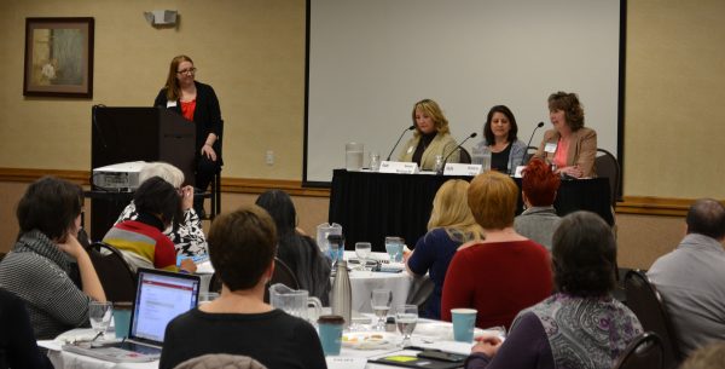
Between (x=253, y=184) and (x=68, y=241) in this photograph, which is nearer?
(x=68, y=241)

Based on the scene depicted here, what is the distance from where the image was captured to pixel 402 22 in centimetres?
1562

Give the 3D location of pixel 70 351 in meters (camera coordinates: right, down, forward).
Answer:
(-0.95, 0.54, 5.31)

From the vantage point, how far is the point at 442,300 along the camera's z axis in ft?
21.3

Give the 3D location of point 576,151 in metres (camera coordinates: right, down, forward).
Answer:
(1.66, -0.25, 12.67)

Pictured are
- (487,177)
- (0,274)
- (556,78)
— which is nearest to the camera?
(0,274)

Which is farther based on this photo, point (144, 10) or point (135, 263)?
point (144, 10)

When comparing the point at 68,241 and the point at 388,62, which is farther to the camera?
the point at 388,62

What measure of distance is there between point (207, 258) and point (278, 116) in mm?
8064

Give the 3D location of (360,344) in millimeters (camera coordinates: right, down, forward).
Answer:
(-6, 525, 5382)

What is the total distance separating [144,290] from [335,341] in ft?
2.34

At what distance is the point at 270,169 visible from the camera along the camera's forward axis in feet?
53.9

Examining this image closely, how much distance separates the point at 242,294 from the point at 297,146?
12.1m

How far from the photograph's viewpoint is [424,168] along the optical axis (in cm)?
1282

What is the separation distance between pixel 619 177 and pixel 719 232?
294 inches

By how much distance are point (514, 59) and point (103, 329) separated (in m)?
9.82

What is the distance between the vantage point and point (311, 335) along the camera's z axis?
158 inches

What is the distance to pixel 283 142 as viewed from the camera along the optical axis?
16.4m

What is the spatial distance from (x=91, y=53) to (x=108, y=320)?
1193 centimetres

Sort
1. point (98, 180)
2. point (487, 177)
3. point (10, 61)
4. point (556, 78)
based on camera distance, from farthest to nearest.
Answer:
point (10, 61), point (556, 78), point (98, 180), point (487, 177)

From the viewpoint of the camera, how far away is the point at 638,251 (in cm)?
1460

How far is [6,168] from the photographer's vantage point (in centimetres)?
1789

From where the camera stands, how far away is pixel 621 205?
1457cm
